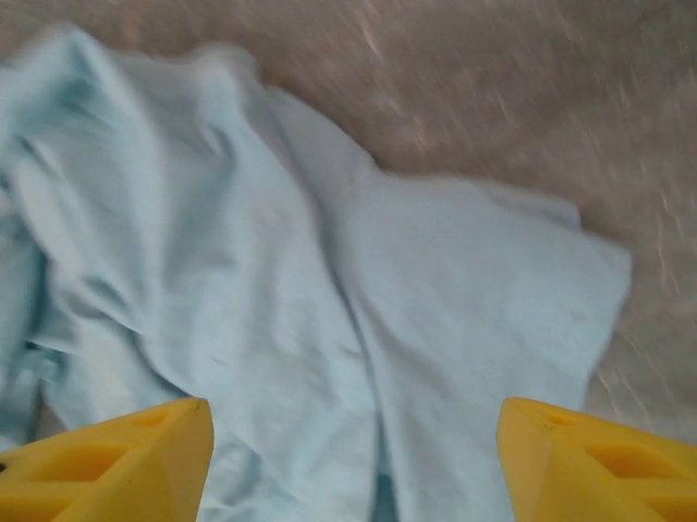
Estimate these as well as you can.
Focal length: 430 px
The spot at (634, 352) appears at a camera distance of 17.0 centimetres.
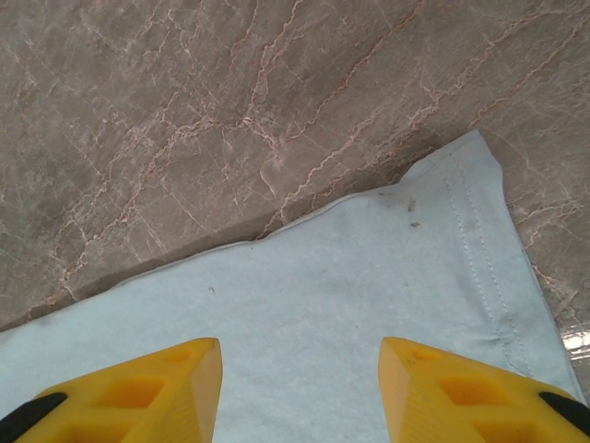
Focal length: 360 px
The spot at (123, 348) appears at a camera distance of 20.1 centimetres.
